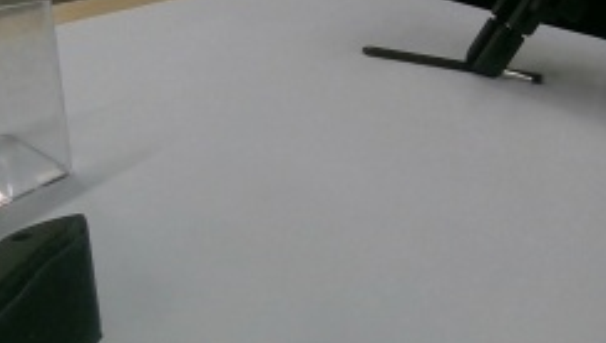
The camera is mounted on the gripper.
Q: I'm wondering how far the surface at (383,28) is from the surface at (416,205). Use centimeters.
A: Approx. 28.6 centimeters.
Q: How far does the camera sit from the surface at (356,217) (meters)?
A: Approx. 0.267 meters.
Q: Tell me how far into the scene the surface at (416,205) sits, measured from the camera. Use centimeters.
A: Approx. 28.2 centimeters.
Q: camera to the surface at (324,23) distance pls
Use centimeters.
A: Approx. 51.0 centimeters.
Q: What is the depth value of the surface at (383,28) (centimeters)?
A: Approx. 52.2 centimeters.
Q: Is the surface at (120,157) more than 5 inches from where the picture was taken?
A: Yes.
